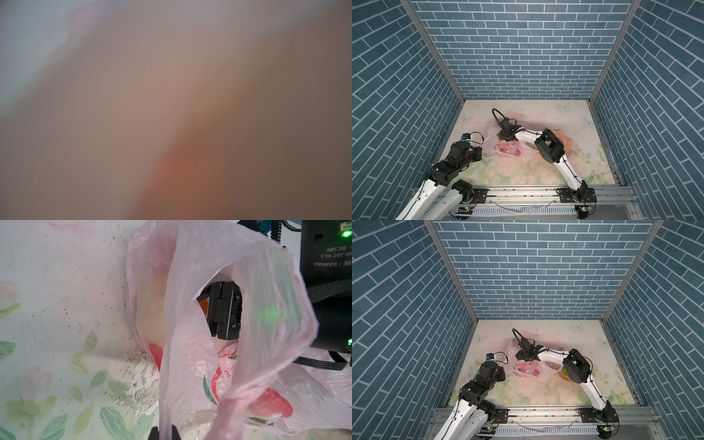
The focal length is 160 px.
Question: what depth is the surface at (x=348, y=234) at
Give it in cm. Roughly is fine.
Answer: 10

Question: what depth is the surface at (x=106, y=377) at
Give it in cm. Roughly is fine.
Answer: 23

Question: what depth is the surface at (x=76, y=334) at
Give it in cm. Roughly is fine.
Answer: 24

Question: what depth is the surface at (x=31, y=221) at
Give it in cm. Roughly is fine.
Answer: 28

